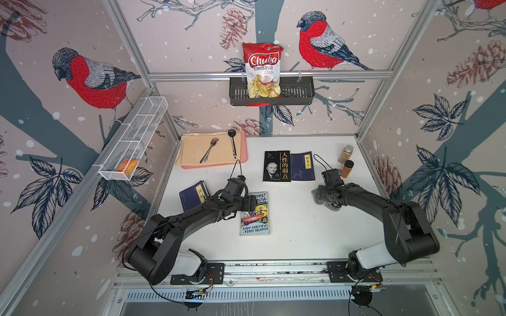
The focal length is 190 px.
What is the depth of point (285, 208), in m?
0.914
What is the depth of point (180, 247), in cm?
45.7
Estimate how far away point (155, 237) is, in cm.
48.4
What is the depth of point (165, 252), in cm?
42.4
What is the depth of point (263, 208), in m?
0.897
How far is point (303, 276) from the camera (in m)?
0.743
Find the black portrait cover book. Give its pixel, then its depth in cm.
(277, 163), 106.8 cm
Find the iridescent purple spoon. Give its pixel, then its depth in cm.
(204, 158), 111.8 cm
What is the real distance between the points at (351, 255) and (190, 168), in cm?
86.1
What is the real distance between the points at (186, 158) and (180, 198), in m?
0.269
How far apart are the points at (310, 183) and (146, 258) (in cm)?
78.5
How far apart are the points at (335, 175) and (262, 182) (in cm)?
39.2
